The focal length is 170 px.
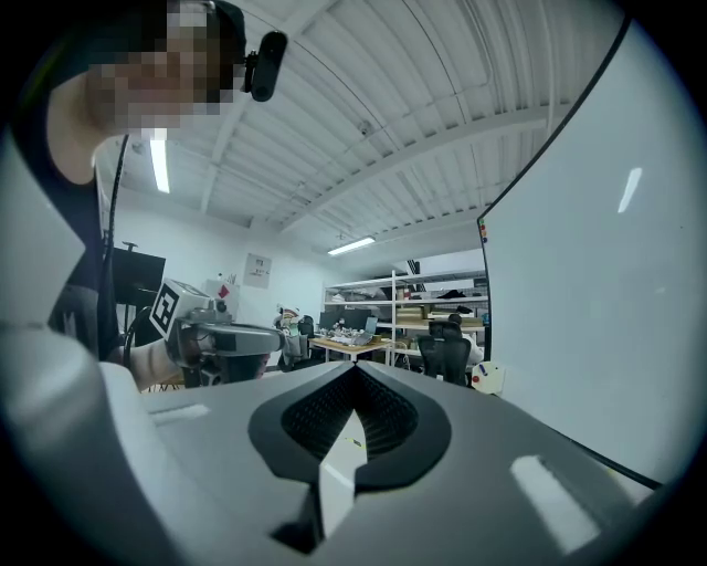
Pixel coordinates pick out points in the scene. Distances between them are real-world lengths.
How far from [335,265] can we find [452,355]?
140.41 inches

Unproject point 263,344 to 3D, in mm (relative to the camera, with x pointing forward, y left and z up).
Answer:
(174, 108, -73)

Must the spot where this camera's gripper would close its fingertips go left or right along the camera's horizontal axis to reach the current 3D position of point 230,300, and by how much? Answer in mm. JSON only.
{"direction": "left", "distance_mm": 1817}

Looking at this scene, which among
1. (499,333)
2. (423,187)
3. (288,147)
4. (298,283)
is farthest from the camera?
(298,283)

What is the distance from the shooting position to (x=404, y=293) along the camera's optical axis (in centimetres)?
279.2

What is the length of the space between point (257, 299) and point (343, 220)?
2112mm

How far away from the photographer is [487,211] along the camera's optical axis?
658 mm

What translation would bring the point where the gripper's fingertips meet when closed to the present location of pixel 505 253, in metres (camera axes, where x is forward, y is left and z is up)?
(0.461, -0.646, 0.174)

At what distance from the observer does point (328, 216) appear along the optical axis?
2.845m

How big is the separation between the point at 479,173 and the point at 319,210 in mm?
2241

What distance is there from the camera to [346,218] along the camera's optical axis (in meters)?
2.921

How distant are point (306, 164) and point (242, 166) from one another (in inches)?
33.59

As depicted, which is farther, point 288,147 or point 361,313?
point 361,313

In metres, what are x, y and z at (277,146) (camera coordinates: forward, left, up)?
(1.432, 0.849, 1.481)

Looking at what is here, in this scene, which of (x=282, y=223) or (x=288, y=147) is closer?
(x=288, y=147)

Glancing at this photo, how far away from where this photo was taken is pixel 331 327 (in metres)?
3.106

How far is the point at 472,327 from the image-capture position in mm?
1925

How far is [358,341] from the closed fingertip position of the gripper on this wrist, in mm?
2393

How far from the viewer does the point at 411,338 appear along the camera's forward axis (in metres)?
2.699

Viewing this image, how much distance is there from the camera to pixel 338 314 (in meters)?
3.283

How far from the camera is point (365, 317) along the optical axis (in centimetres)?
281.6

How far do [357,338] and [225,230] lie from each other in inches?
115.74

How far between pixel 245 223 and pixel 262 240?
0.471 m

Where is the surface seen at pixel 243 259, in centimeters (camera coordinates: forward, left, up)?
(264.3, 199.6, 40.6)

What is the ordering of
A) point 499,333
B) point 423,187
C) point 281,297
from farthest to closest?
point 281,297 > point 423,187 > point 499,333

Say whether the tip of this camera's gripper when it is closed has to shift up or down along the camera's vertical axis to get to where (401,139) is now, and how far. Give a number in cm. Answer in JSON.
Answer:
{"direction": "up", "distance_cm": 149.3}

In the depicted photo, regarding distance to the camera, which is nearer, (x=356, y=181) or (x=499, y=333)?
(x=499, y=333)
